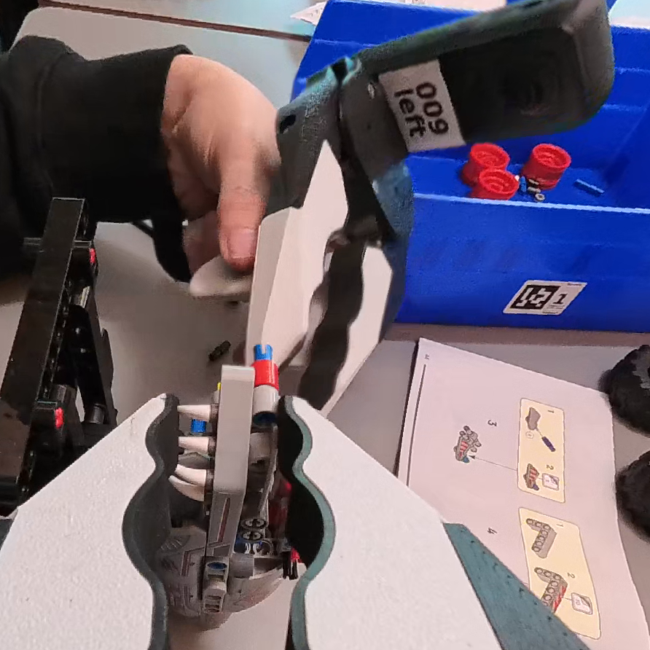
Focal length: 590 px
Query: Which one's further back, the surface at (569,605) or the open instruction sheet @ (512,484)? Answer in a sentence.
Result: In this photo, of the surface at (569,605) and the open instruction sheet @ (512,484), the more distant one is the open instruction sheet @ (512,484).
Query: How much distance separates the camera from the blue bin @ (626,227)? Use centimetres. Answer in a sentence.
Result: The blue bin @ (626,227) appears at a camera distance of 37.0 centimetres.
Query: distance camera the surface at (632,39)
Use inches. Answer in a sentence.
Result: In camera coordinates, the surface at (632,39) has a depth of 20.7 inches.
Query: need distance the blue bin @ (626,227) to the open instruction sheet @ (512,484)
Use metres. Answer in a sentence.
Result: Going straight from the blue bin @ (626,227) to the open instruction sheet @ (512,484) covers 0.151 metres.
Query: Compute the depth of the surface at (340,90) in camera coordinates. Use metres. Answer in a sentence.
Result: Seen from the camera, the surface at (340,90) lies at a depth of 0.258 metres.
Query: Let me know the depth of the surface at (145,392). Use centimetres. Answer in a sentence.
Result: Measured from the camera, the surface at (145,392) is 33.0 centimetres away.
